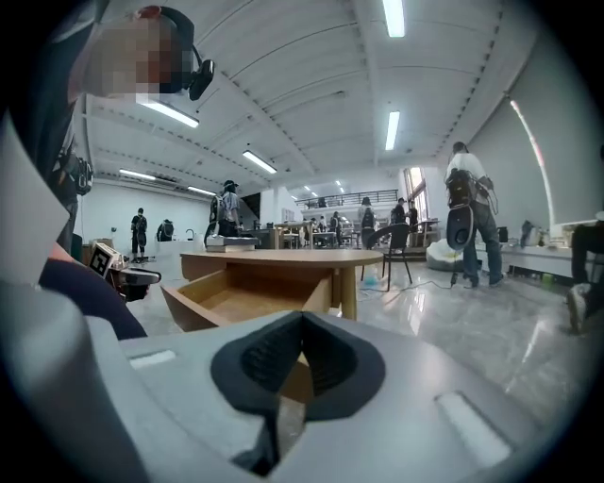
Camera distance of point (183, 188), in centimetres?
428.8cm
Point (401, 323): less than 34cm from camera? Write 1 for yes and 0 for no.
0
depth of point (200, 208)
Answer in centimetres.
496.0cm
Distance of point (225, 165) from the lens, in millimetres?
3518mm
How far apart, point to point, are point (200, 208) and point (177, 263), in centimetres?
391.0cm
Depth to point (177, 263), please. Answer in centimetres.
203.1cm
